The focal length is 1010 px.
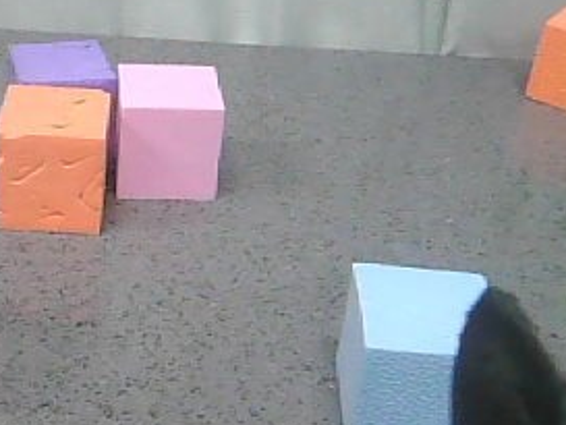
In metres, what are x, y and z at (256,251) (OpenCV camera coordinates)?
(-0.015, 0.022, 0.570)

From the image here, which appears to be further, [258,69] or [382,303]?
[258,69]

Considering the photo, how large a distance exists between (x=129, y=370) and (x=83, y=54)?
0.232 meters

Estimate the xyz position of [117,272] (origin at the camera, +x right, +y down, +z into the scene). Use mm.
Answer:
(-88, 32, 537)

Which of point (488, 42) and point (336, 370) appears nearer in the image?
point (336, 370)

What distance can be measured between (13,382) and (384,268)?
0.581ft

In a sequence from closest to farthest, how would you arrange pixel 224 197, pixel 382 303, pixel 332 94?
pixel 382 303 < pixel 224 197 < pixel 332 94

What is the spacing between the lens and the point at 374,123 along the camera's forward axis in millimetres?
723

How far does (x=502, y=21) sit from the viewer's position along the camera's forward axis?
0.828 metres

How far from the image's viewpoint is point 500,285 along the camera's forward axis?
570 mm

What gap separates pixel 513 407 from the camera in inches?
3.96

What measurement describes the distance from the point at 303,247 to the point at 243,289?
5.6 centimetres

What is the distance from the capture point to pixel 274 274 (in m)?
0.555

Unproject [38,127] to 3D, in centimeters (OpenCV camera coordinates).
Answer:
(-13.1, -4.6, 53.4)

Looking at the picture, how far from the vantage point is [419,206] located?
0.634 metres

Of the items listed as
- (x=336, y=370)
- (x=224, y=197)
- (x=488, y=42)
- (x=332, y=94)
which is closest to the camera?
(x=336, y=370)

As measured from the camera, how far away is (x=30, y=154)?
1.751 ft

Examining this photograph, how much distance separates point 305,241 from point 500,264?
10.9 cm

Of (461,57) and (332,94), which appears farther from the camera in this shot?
(461,57)

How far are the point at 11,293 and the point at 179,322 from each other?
0.290 feet

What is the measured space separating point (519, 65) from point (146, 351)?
18.45 inches

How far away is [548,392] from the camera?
3.82 inches

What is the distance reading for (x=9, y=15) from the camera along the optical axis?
79.3cm
